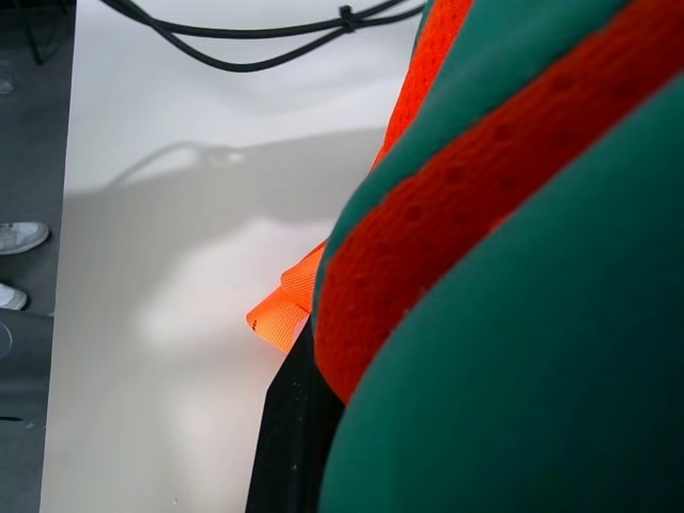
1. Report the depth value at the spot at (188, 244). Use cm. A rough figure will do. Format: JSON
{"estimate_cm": 28}
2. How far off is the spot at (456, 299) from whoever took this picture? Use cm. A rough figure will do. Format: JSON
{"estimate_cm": 6}
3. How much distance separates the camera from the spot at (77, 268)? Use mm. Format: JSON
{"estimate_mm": 267}
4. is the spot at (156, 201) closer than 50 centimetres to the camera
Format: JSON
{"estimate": true}
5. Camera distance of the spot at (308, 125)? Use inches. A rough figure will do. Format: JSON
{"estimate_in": 12}
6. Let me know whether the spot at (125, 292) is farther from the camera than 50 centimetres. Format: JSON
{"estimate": false}
